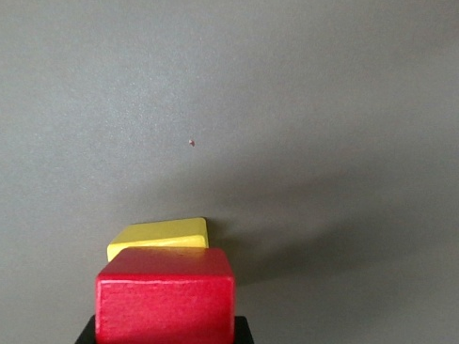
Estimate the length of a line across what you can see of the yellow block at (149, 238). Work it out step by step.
Physical span ≈ 5.3 cm
Opposite edges: (108, 244), (207, 230)
Apparent span = sqrt((207 - 108)^2 + (244 - 230)^2) = 100 px
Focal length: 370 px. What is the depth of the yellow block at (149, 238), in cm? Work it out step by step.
Distance = focal length * physical span / apparent span = 370 * 5.3 / 100 = 19.6 cm
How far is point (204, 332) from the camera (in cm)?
13.3
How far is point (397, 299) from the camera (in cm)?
22.7
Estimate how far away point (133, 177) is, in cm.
22.1
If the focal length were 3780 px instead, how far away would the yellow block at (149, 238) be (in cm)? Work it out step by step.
Distance = focal length * physical span / apparent span = 3780 * 5.3 / 100 = 200.3 cm
